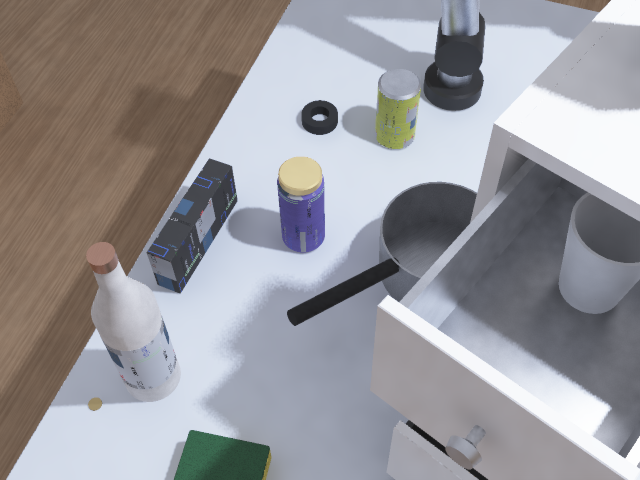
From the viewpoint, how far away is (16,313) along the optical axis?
1.972m

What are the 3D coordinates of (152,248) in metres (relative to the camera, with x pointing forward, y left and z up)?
(1.121, 0.230, -0.012)

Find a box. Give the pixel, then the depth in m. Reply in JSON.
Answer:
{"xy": [193, 226], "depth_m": 1.142}

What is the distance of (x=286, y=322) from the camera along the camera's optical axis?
3.779 feet

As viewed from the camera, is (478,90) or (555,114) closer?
(555,114)

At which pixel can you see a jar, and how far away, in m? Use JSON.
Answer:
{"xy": [301, 203], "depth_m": 1.112}

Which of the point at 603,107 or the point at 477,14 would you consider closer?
the point at 603,107

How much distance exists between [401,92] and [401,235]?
0.708 ft

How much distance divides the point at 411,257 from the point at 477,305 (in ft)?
1.489

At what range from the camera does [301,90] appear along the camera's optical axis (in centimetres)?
140.7

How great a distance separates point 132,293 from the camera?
0.918 meters

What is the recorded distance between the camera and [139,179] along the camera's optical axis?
220.0 centimetres

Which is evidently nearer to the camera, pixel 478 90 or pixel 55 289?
pixel 478 90

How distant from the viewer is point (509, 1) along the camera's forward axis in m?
1.530

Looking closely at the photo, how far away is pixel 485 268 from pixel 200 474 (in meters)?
0.458

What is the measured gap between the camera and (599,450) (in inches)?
20.62

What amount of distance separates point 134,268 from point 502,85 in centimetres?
69.4

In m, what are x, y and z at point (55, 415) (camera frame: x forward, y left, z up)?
(1.078, 0.349, -0.232)

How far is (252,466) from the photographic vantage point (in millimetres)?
998
